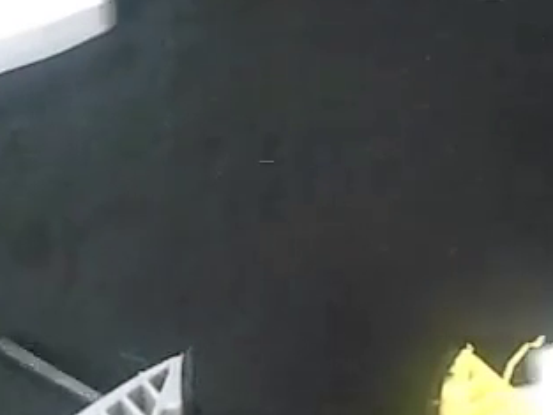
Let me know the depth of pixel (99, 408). 4.2 in
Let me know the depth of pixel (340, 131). 8.5 in
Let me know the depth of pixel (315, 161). 8.3 in
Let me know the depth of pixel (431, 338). 7.9 in
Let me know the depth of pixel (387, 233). 8.2 in
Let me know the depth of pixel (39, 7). 7.9 in
